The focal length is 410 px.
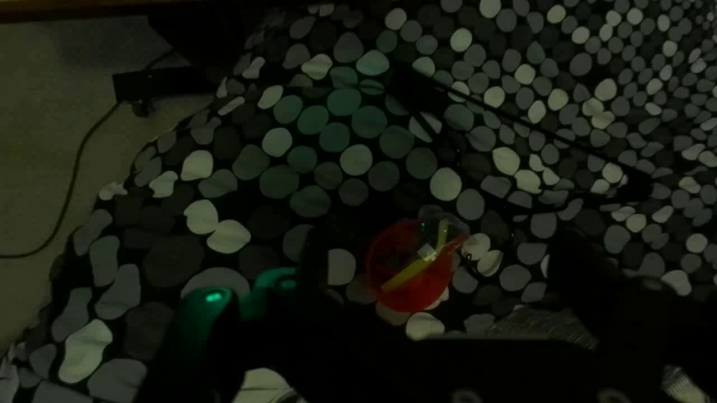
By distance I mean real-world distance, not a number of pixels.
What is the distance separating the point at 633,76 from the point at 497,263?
323 millimetres

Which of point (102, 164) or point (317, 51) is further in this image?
point (102, 164)

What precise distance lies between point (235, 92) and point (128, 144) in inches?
34.23

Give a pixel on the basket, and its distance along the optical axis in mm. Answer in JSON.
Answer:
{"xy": [543, 326], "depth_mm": 529}

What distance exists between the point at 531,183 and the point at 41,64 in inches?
57.32

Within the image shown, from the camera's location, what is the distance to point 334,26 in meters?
0.578

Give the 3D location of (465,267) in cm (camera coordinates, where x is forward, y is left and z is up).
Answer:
(57.6, -14.6, -9.0)

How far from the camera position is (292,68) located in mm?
583

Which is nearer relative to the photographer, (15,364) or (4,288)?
(15,364)

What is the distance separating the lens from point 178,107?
1285 millimetres

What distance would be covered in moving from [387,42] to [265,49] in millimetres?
186

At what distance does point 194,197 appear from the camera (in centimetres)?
56.8

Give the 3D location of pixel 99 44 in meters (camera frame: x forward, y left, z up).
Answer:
(1.271, 0.808, 0.492)

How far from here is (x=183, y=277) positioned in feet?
1.761

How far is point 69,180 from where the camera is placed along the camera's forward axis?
1277 mm

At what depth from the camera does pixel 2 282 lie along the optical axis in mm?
1274

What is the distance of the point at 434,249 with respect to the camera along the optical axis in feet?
1.674
